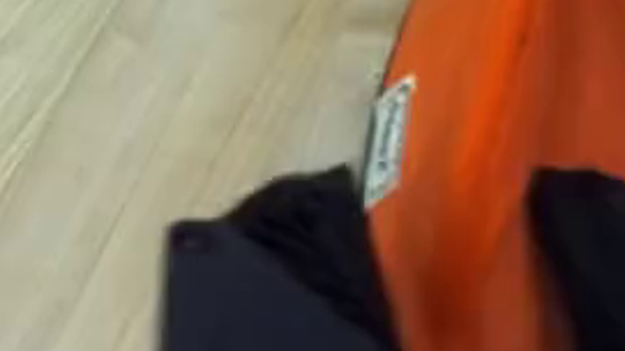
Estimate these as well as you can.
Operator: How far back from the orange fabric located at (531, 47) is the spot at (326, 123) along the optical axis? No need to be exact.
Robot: The spot at (326, 123) sits 103 mm further back.
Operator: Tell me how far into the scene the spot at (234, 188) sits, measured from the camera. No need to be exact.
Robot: Its depth is about 286 mm.
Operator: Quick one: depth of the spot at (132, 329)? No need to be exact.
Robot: Roughly 263 mm.
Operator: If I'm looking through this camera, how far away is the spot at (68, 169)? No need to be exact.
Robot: Looks like 294 mm.
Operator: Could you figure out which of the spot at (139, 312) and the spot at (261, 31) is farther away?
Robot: It's the spot at (261, 31).
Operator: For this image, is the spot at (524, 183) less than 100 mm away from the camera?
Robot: No
